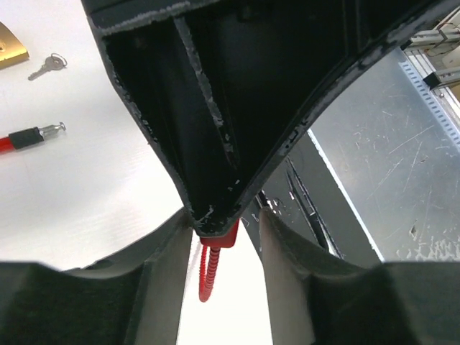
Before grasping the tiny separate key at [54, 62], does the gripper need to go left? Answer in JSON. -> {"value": true}
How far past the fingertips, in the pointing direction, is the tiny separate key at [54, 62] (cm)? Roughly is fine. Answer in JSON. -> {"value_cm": 23}
